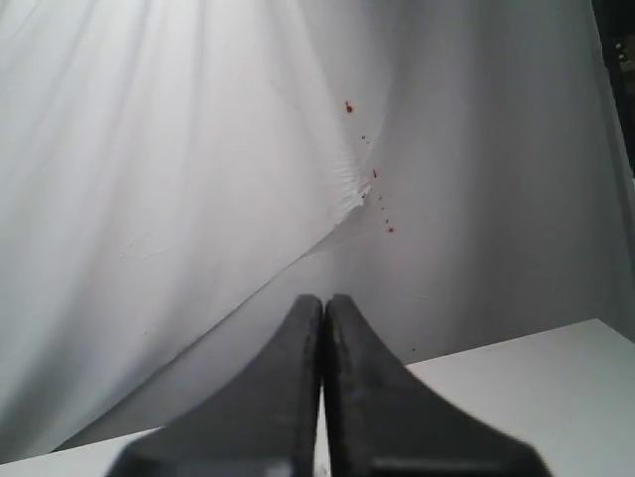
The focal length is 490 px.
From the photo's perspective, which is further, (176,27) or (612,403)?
(176,27)

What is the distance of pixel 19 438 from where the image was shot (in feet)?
3.335

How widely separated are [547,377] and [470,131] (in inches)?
19.25

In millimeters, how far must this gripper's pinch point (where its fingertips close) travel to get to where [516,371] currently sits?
575

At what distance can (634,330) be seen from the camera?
38.50 inches

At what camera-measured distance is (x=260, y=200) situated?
0.939m

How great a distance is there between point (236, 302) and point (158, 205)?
24.4cm

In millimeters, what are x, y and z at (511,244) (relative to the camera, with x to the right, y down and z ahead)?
(378, 51, 955)

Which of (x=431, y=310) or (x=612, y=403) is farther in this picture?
(x=431, y=310)

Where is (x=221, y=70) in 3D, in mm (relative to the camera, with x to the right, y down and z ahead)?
(-172, -269, 891)

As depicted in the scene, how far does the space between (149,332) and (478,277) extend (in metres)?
0.663

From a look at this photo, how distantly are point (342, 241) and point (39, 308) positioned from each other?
60.6cm

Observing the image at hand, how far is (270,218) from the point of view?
94.5 cm

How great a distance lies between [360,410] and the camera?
0.067 metres

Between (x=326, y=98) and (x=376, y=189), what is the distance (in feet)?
0.641

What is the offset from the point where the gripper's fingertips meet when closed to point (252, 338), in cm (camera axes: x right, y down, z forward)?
(-13.2, 20.8, 87.2)

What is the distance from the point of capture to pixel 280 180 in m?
0.930

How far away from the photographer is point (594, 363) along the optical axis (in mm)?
587

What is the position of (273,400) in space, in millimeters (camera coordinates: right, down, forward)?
(-6, 26, 70)

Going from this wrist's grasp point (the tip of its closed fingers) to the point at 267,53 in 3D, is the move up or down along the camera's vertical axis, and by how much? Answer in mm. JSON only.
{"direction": "up", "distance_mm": 331}

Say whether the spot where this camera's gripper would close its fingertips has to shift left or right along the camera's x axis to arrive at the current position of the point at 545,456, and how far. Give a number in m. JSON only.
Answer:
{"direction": "right", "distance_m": 0.213}

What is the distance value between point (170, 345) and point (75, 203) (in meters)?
0.331

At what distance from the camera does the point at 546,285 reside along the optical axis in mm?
962

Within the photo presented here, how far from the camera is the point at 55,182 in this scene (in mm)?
924
